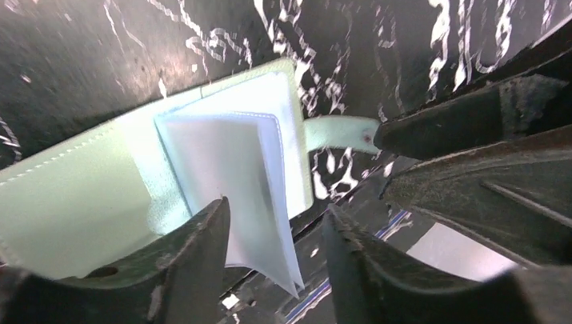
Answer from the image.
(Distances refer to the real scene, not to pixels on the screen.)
* **est. distance point (498, 196) to point (138, 118):** 6.0 inches
* **closer to viewer point (408, 11) vs point (122, 254):** point (122, 254)
* **point (474, 47) observed depth:** 12.5 inches
* **point (498, 196)/point (93, 162) closer to camera:** point (498, 196)
